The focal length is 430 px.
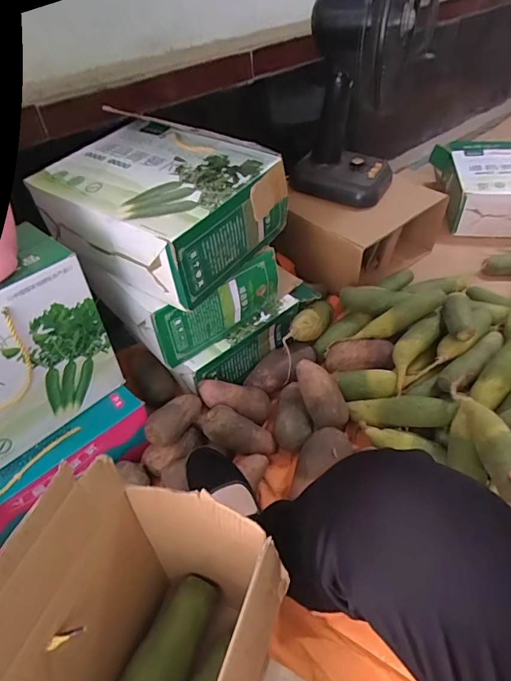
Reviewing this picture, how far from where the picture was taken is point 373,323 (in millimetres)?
928

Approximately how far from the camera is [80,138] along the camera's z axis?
0.87 m

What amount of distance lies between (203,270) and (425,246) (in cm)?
82.0

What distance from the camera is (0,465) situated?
0.64 meters

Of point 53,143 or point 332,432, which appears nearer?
point 332,432

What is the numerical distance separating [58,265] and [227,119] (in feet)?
2.49

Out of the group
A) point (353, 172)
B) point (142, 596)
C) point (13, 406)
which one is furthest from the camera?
point (353, 172)

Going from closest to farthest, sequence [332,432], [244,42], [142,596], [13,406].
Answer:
[142,596], [13,406], [332,432], [244,42]

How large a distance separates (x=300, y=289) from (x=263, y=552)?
0.68 meters

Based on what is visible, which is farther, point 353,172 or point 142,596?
point 353,172

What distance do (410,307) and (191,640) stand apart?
2.370ft

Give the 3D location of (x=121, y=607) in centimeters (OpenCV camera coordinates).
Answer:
(-13.0, 25.8, 41.5)

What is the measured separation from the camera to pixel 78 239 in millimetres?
733

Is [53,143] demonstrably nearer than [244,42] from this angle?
Yes

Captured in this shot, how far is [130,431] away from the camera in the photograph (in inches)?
28.19

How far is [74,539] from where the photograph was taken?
0.33 m

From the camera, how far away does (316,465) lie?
69.9cm

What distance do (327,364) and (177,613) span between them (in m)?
0.56

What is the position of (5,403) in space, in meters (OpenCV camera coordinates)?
(-0.352, 0.088, 0.602)

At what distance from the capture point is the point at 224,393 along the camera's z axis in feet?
2.63

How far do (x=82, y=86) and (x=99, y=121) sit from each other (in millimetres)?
64

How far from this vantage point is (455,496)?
0.997 feet

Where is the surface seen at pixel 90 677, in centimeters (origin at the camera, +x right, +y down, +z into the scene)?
(-14.5, 29.6, 37.6)
